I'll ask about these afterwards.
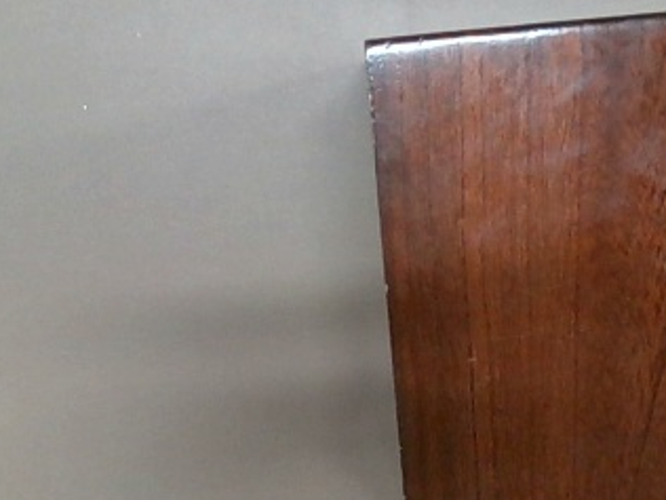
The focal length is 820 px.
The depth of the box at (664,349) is 38.1 centimetres.
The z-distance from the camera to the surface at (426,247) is 37.6 centimetres.
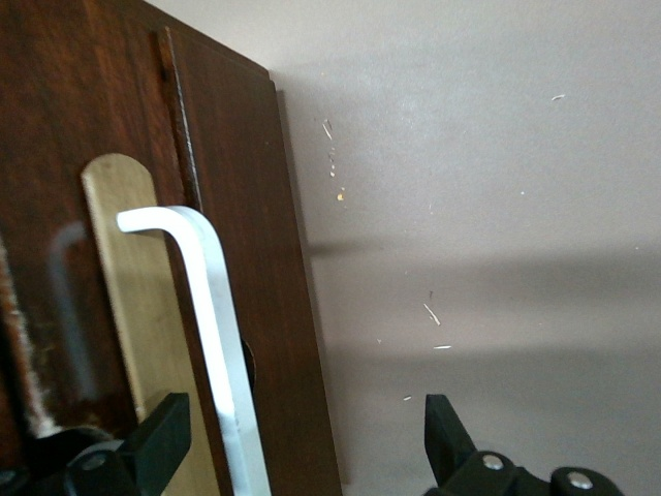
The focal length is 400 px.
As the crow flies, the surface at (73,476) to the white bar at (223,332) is 5.5 centimetres.
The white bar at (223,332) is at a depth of 13.7 centimetres.
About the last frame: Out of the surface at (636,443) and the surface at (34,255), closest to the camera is the surface at (34,255).
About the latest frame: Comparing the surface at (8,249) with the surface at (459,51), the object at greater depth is the surface at (459,51).
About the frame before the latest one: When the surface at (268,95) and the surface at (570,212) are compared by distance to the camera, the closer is the surface at (570,212).
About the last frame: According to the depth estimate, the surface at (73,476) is 10.1 centimetres from the camera.
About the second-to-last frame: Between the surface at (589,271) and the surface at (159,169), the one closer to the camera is the surface at (589,271).
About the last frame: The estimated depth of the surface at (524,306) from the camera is 25.0 centimetres.
